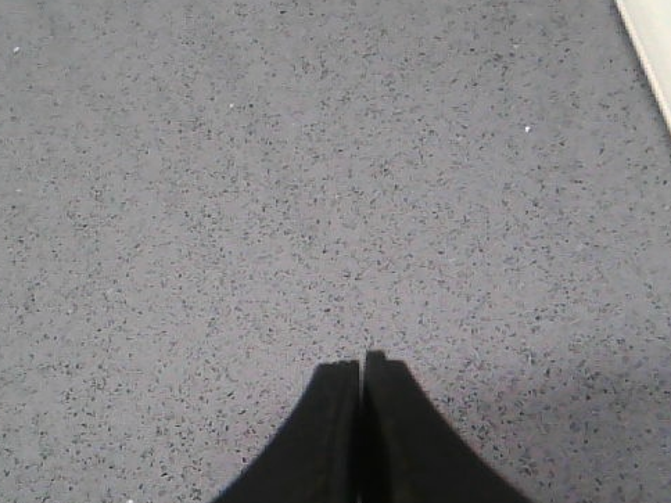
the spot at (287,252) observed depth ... 15.1 in
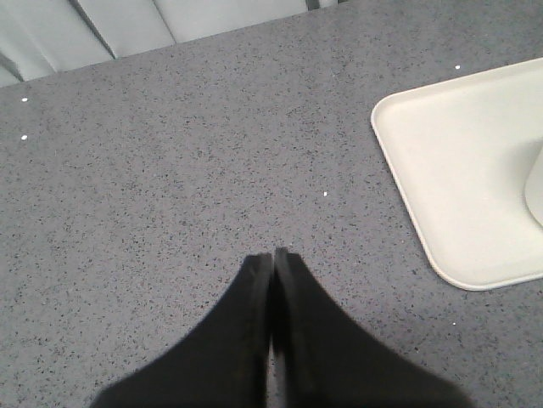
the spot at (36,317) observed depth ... 15.1 in
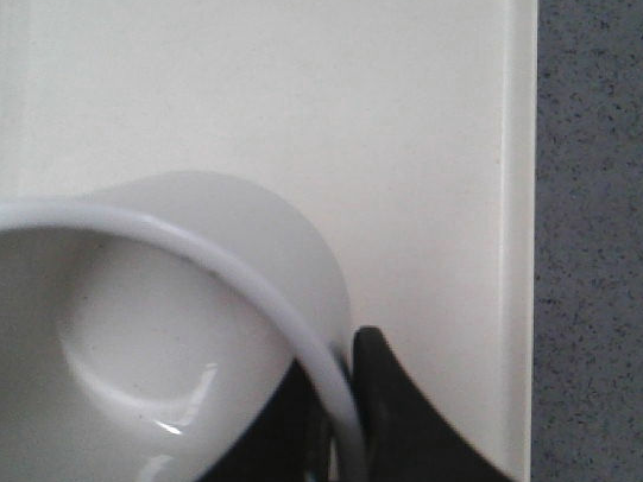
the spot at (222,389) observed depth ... 6.8 in
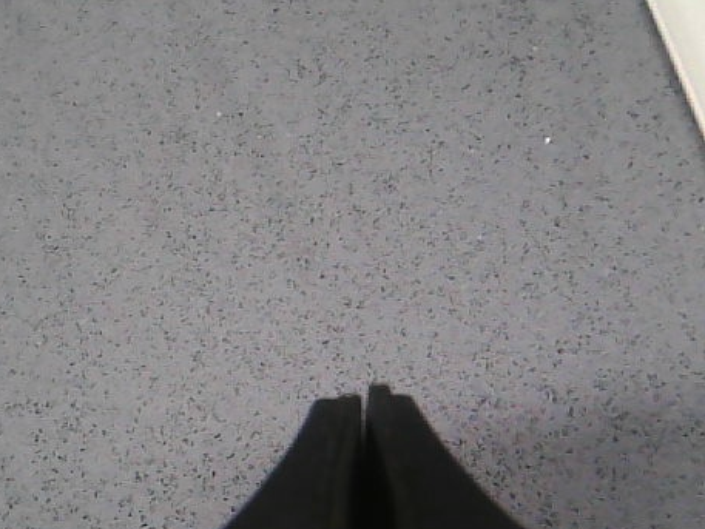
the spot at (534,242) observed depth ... 13.9 in
